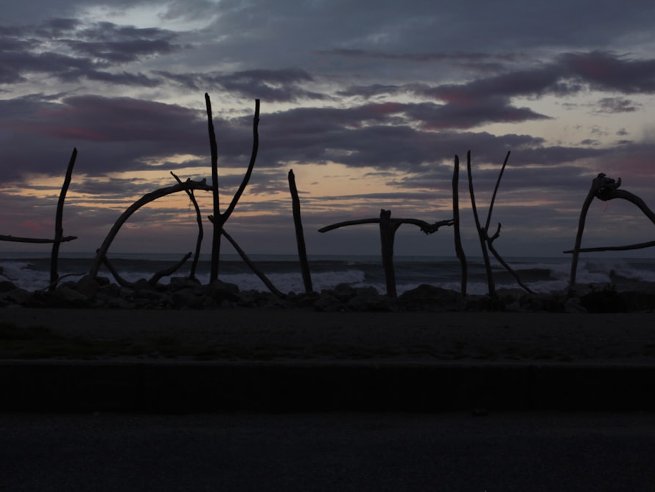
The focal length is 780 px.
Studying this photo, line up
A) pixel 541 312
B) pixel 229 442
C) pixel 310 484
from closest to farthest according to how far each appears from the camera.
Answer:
pixel 310 484 → pixel 229 442 → pixel 541 312

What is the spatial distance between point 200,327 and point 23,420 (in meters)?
4.94

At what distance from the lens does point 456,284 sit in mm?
38596

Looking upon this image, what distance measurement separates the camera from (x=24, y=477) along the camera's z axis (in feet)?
13.6

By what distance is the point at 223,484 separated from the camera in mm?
4026

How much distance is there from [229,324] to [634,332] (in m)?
5.41

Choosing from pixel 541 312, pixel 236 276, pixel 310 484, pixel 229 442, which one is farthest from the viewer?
pixel 236 276

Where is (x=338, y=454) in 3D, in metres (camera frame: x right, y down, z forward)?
(0.07, 1.23, 4.64)

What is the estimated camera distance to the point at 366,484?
13.4 ft

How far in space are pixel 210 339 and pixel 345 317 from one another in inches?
148

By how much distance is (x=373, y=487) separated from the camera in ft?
13.2

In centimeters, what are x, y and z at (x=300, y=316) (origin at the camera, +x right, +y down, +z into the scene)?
(-44, 113, 1251)

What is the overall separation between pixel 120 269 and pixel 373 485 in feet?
142

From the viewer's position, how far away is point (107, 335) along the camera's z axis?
30.5ft

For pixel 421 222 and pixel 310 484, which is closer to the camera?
pixel 310 484

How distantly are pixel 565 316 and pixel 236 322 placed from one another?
5403 millimetres

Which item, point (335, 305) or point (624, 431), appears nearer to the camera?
point (624, 431)

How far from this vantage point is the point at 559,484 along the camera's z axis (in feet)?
13.4

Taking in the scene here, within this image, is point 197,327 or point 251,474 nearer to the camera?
point 251,474

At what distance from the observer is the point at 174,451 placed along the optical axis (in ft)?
15.3

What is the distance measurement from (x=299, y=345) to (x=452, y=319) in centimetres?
432

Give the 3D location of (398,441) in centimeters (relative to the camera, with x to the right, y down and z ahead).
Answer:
(45, 124, 495)

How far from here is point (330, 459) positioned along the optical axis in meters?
4.51
